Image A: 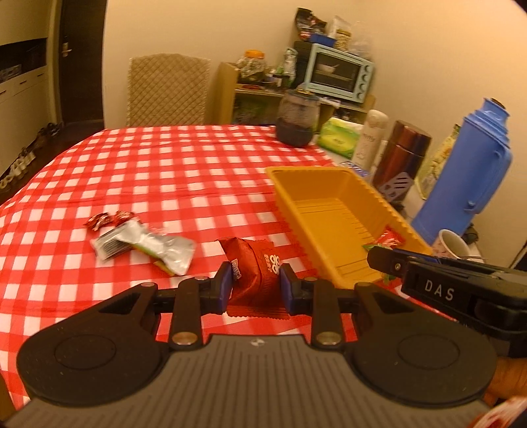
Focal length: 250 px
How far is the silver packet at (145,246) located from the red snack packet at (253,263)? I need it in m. 0.223 m
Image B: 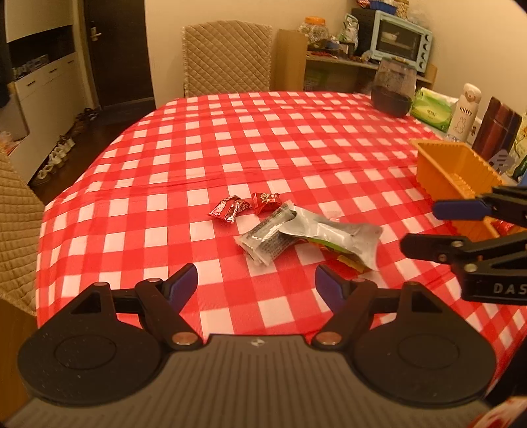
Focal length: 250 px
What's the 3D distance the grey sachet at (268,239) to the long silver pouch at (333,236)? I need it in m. My estimate is 0.066 m.
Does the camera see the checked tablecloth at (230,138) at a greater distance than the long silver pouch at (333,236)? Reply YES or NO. YES
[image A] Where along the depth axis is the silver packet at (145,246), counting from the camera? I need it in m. 0.305 m.
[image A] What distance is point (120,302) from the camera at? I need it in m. It's roughly 0.080 m from the lens.
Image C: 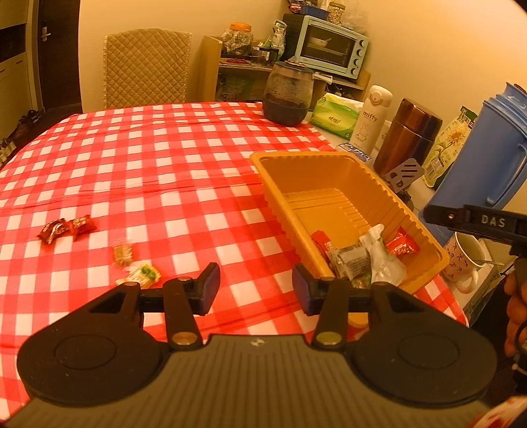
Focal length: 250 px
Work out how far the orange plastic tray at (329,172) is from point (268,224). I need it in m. Roughly 0.162 m in a straight line.
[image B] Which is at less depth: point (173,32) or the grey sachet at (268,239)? The grey sachet at (268,239) is closest.
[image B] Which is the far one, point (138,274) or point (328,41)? Probably point (328,41).
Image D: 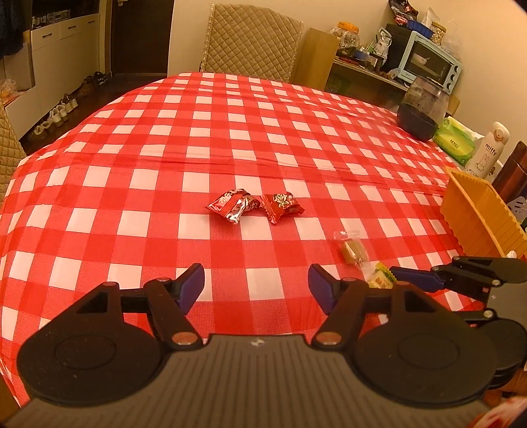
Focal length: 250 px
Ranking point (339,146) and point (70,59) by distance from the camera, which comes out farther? That's point (70,59).
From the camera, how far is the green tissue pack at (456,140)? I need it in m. That's 0.528 m.
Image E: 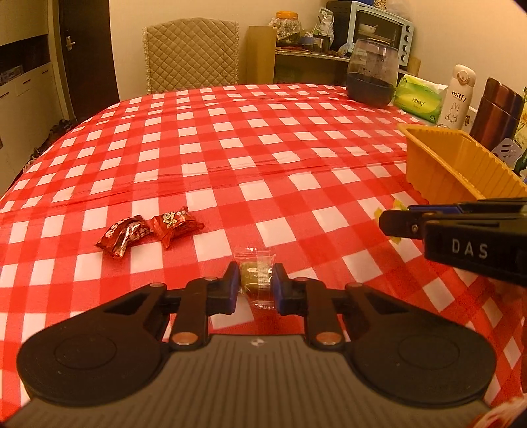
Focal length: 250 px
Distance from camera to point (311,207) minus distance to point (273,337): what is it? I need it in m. About 0.171 m.
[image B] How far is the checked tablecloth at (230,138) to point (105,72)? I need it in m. Looks like 2.951 m.
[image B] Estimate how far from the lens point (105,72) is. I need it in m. 2.230 m or so.
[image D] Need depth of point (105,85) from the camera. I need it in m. About 2.133 m.
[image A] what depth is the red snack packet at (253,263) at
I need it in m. It's roughly 0.140 m from the lens.
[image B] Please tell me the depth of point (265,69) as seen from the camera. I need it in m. It's 1.092 m away.
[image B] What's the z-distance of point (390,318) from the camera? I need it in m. I'd estimate 0.197 m.
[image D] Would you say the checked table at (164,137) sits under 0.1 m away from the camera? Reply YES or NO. NO
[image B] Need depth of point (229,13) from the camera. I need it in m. Point (229,13) sits about 1.018 m away.
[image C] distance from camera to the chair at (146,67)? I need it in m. It's roughly 0.950 m from the lens.
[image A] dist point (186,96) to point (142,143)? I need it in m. Best guess: 0.712 m.
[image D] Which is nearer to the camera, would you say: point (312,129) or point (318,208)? That's point (318,208).
